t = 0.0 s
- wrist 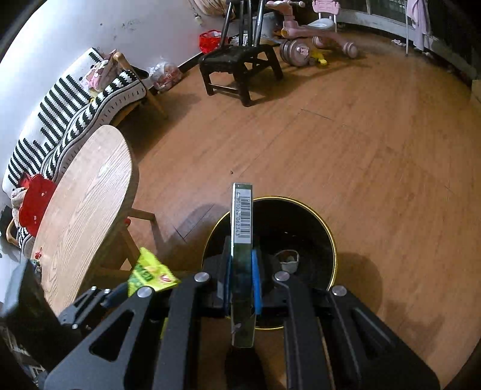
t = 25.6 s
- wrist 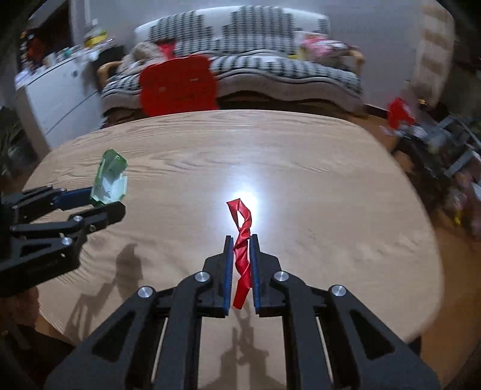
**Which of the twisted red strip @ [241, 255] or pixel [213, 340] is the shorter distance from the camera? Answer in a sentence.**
Comparing the twisted red strip @ [241, 255] and pixel [213, 340], the smaller distance from the camera belongs to the twisted red strip @ [241, 255].

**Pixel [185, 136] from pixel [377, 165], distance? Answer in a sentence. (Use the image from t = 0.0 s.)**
Pixel [185, 136] and pixel [377, 165] are 97.7 centimeters apart.

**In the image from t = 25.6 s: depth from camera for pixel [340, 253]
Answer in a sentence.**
Relative to the camera, pixel [340, 253] sits at a depth of 19.7 centimeters.

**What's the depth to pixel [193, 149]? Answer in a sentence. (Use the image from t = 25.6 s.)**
The camera sees pixel [193, 149] at a depth of 33.0 centimeters.

